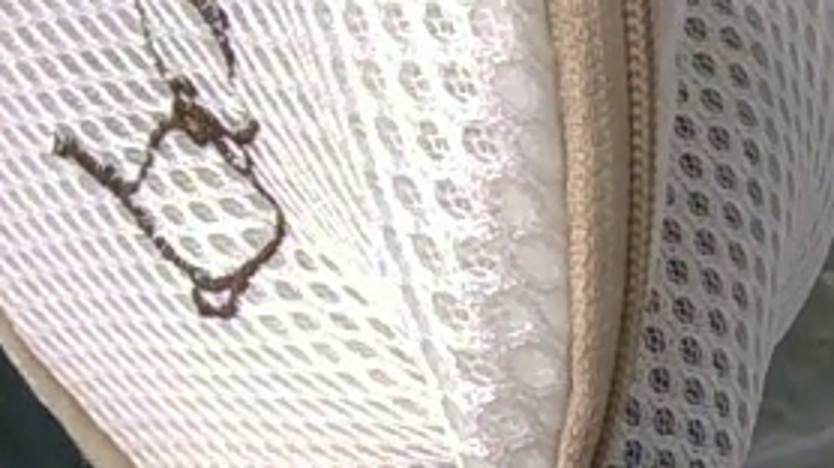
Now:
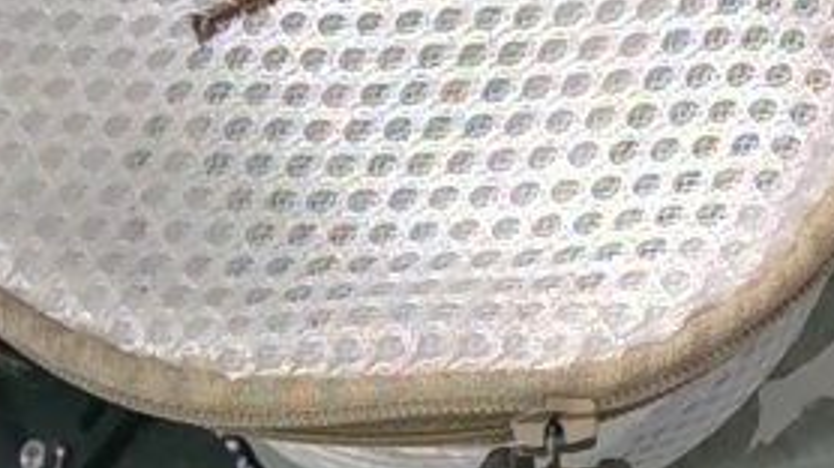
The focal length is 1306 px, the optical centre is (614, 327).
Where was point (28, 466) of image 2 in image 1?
out of view
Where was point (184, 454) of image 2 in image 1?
out of view
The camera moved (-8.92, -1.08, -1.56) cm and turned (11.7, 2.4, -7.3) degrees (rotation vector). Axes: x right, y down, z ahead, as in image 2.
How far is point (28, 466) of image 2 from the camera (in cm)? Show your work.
In image 1: out of view, so can't triangulate
Depth by eye ~ 38.5 cm
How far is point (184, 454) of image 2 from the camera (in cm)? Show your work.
In image 1: out of view, so can't triangulate
Depth by eye ~ 36.7 cm
